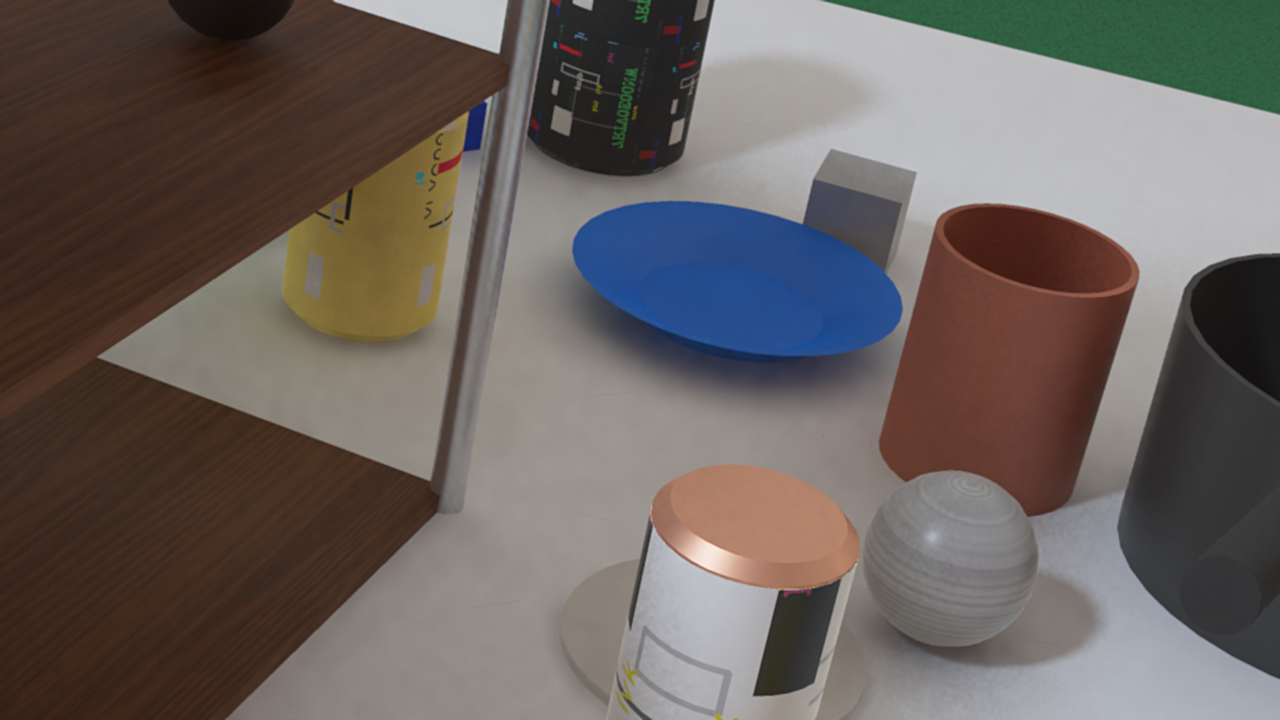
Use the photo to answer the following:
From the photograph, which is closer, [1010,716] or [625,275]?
[1010,716]

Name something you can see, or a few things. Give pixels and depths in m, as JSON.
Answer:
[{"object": "mug", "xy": [1008, 351], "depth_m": 0.843}, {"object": "block", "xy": [861, 204], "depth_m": 1.025}]

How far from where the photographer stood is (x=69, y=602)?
711 millimetres

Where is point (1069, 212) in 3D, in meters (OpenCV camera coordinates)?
(0.212, -0.073, 1.155)

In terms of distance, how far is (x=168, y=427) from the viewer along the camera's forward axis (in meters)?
0.811

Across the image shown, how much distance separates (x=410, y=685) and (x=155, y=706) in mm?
81

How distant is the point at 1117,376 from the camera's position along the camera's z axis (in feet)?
3.279

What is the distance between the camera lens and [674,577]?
568 millimetres

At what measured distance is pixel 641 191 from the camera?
108.3 cm

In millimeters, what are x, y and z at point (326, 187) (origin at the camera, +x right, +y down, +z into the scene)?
(-84, -46, 629)

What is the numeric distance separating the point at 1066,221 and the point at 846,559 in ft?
1.168

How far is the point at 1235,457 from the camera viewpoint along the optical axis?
798mm

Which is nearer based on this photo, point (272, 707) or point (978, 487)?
point (272, 707)

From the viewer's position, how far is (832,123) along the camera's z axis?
1.205m

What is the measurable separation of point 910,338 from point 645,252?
0.165 metres

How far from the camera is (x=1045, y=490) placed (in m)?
0.875

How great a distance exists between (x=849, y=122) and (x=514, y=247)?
0.272 meters

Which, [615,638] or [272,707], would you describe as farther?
[615,638]
